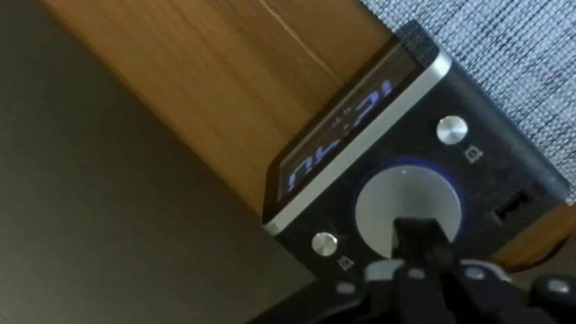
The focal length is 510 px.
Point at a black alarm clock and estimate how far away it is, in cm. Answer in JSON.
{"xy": [482, 193], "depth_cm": 18.5}
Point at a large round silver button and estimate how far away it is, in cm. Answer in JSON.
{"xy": [392, 196], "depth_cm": 18.7}
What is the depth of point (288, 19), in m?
0.238
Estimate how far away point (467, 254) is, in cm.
19.3
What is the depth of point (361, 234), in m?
0.196
